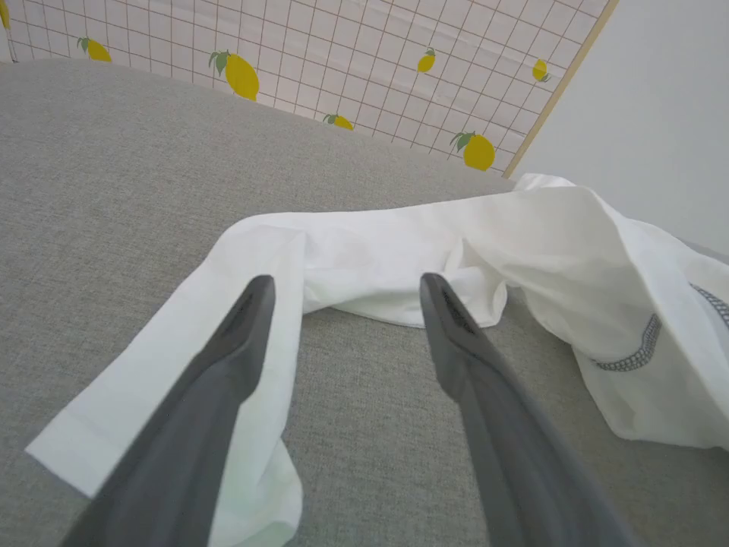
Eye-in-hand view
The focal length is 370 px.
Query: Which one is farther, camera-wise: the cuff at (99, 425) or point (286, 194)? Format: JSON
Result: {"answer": "point (286, 194)"}
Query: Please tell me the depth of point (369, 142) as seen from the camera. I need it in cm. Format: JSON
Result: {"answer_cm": 37.6}
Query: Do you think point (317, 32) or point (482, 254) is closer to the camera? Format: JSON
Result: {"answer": "point (482, 254)"}
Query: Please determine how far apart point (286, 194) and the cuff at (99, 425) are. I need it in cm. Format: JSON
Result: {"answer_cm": 17.4}
